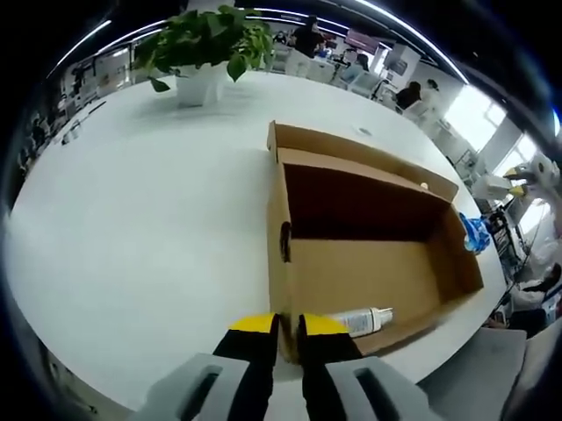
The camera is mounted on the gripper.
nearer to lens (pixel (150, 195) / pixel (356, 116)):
pixel (150, 195)
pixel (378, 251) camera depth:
23.8 centimetres
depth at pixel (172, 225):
19.4 centimetres
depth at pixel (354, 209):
21.1 centimetres
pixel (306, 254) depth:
21.1 centimetres
